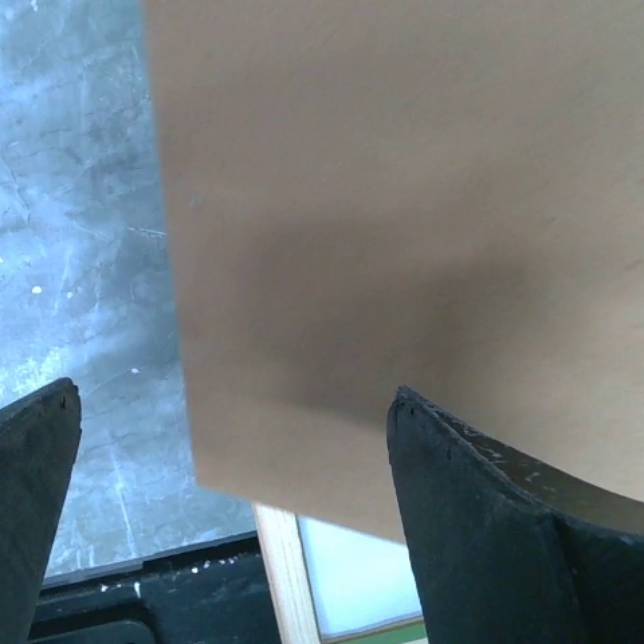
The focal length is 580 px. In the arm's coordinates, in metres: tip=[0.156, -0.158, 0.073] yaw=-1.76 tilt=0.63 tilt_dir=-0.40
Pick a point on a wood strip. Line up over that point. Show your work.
Wood strip: pixel (277, 522)
Spot straight below the gripper: (213, 326)
Offset right in the image ~ 0.025 m
Offset up in the image ~ -0.083 m
Image right, in the arm's axes = (cos(yaw), sin(yaw)) = (cos(-1.76), sin(-1.76)) = (-0.188, -0.982)
Image up, in the arm's axes = (-sin(yaw), cos(yaw)) = (0.982, -0.188)
Move = offset right * image right + offset up * image up = 0.025 * (-0.188, -0.982) + (-0.083) * (0.982, -0.188) = (-0.086, -0.009) m
Target = tip + move = (0.156, -0.158) + (-0.086, -0.009) = (0.070, -0.167) m
Length of the move = sqrt((-0.086)**2 + (-0.009)**2) = 0.086 m
Lined up before moving (within 0.02 m)? 0.086 >= 0.02, so no
